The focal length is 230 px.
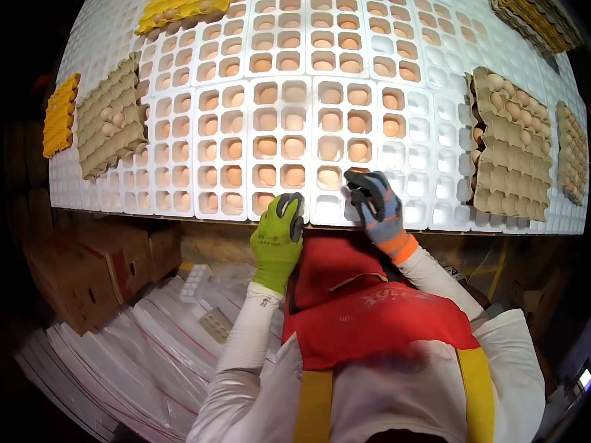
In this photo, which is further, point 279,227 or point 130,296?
point 130,296

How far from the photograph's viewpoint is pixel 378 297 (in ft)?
0.886

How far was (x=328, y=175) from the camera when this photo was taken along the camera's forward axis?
0.446 m

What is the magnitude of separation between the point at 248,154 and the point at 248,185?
0.204ft

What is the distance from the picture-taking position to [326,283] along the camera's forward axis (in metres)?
0.436

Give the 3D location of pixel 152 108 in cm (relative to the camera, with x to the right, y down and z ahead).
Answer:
(-34.6, -27.3, 41.9)

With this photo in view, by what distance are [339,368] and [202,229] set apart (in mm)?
1444

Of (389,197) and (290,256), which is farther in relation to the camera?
(290,256)

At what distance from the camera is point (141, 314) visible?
109.5 centimetres

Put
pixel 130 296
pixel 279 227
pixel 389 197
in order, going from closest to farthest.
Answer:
1. pixel 389 197
2. pixel 279 227
3. pixel 130 296

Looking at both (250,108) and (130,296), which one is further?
(130,296)

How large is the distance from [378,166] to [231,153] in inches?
12.06

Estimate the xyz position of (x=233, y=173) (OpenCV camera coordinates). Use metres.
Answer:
(-0.133, -0.103, 0.470)

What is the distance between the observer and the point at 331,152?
1.478 feet

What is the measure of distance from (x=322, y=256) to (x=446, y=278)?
1.033ft

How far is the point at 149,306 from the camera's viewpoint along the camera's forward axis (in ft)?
3.938

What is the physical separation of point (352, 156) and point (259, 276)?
0.985 feet

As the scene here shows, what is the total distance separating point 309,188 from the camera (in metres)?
0.427

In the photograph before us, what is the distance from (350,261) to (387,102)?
35.9 centimetres

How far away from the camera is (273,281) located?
373 millimetres

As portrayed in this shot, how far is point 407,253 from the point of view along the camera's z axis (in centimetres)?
34.2

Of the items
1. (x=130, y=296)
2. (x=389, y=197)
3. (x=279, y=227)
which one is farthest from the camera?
(x=130, y=296)

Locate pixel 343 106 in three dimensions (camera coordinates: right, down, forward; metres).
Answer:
(0.092, -0.216, 0.383)
